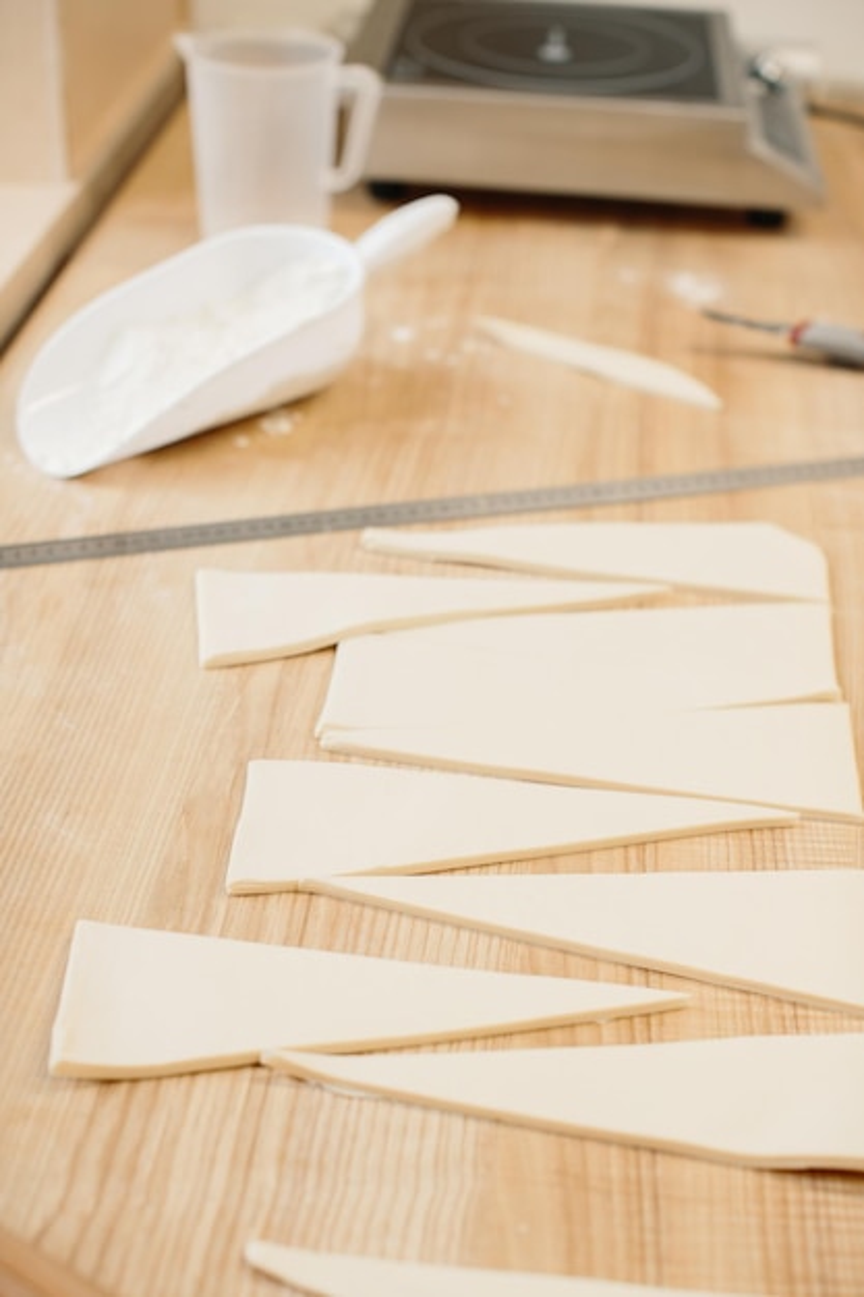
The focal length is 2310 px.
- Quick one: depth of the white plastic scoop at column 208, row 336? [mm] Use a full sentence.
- From the lens, the white plastic scoop at column 208, row 336 is about 1293 millimeters away.
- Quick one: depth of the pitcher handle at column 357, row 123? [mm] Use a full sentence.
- From the lens, the pitcher handle at column 357, row 123 is about 1472 millimeters away.
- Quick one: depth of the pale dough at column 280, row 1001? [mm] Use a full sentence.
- From the lens, the pale dough at column 280, row 1001 is about 946 millimeters away.
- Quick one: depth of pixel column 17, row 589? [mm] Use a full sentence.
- From the lens, pixel column 17, row 589 is about 1141 millimeters away.
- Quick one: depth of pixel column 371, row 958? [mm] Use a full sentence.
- From the lens, pixel column 371, row 958 is about 967 millimeters away.
